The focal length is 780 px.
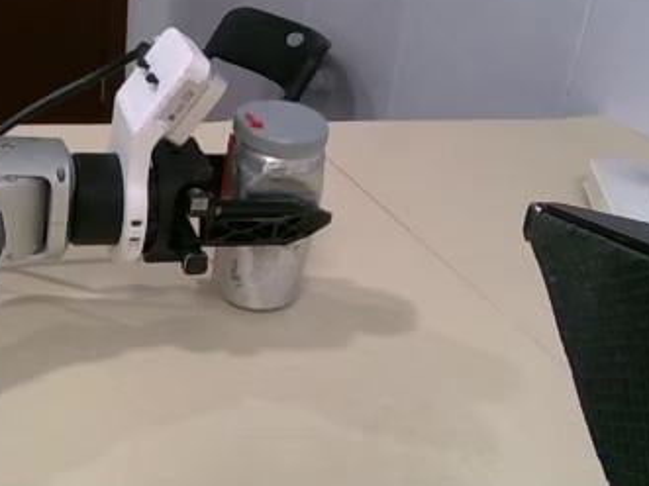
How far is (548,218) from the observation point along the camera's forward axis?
0.100 m

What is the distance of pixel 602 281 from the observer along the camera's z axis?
0.089m

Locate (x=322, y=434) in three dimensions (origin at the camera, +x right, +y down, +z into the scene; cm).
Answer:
(-0.2, 9.3, 38.8)

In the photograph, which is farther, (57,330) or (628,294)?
(57,330)

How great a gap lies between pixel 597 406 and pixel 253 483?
0.282 m

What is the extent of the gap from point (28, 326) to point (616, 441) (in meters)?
0.380

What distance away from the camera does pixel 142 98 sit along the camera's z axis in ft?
1.174

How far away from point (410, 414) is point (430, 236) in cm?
20.4

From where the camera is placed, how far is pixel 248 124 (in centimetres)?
40.6

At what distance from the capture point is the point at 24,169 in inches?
13.37

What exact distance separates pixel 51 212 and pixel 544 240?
296 millimetres

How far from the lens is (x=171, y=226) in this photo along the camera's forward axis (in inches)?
15.05

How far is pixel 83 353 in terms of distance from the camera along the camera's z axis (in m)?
0.403

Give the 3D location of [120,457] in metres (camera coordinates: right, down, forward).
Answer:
(-0.093, 0.098, 0.349)

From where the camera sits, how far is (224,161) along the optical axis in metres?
0.418

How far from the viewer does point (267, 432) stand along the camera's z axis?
1.254 ft

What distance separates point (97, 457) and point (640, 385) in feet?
1.005

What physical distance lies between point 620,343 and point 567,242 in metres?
0.015

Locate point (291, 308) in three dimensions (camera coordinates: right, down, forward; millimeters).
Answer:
(-21, 39, 474)
